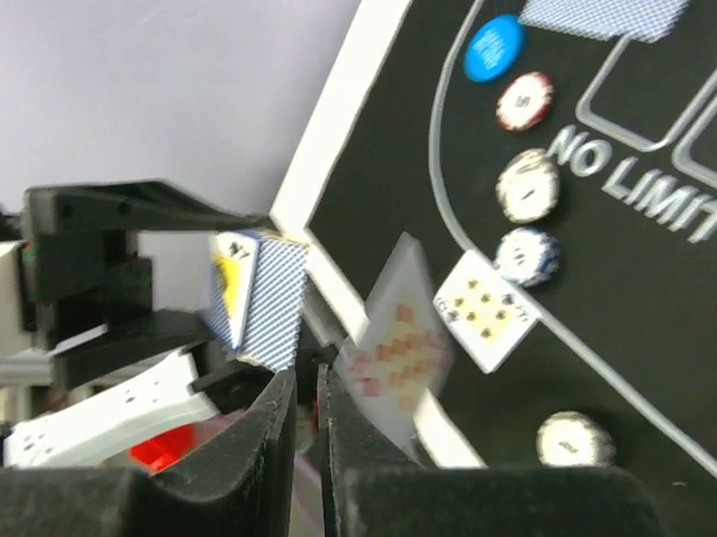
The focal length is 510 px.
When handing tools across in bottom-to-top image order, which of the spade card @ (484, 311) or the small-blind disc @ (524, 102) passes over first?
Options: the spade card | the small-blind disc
the spade card
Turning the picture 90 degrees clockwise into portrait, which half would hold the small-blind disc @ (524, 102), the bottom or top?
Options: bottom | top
bottom
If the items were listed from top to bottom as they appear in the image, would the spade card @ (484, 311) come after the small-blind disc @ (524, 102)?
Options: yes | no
yes
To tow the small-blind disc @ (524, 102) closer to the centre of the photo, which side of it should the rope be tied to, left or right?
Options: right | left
left
